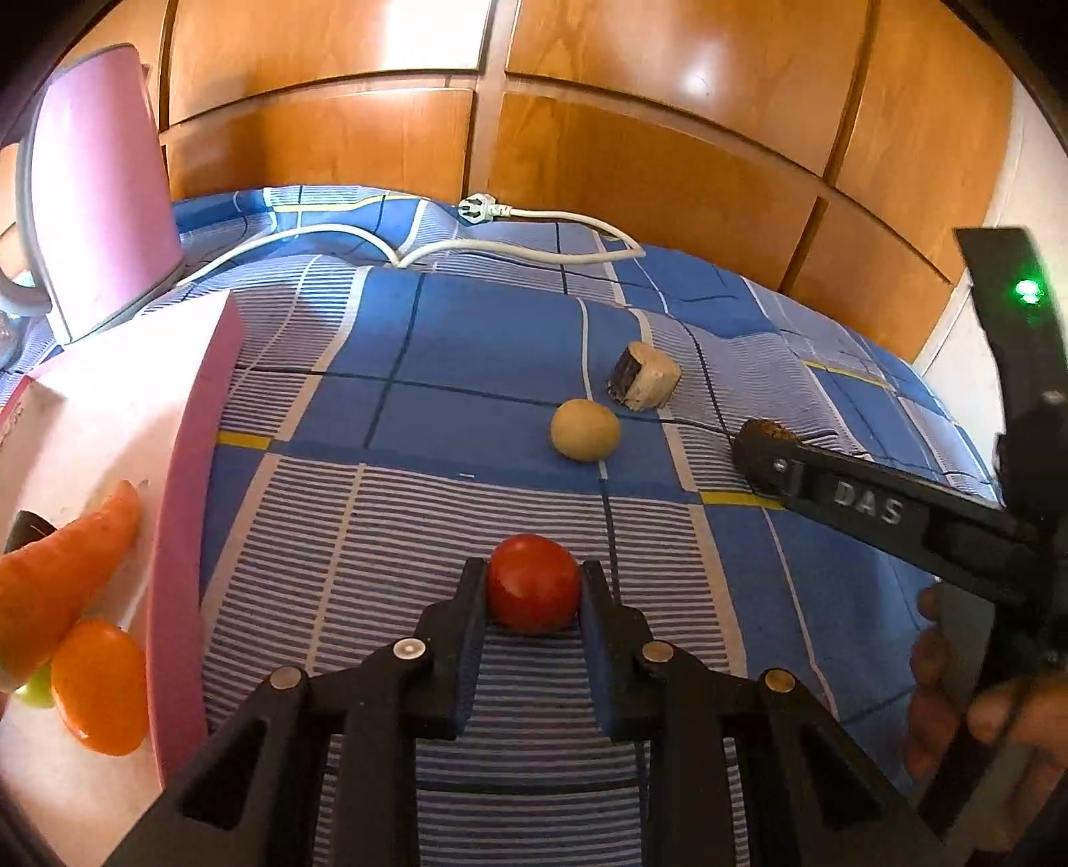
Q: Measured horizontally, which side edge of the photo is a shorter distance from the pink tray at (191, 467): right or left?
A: left
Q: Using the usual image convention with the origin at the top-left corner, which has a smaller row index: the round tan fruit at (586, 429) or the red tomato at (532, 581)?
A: the round tan fruit
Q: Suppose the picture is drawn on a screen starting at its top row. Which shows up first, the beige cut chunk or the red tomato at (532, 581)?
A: the beige cut chunk
